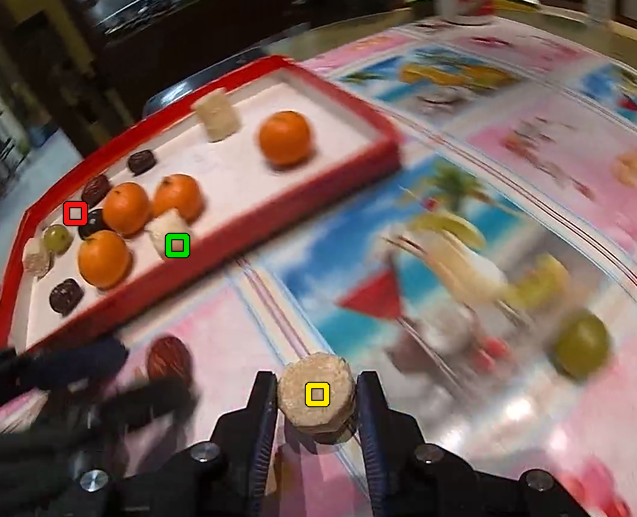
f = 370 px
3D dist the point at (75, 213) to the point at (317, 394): 31 centimeters
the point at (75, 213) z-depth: 30 centimeters
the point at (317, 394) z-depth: 11 centimeters
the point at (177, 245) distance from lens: 19 centimeters
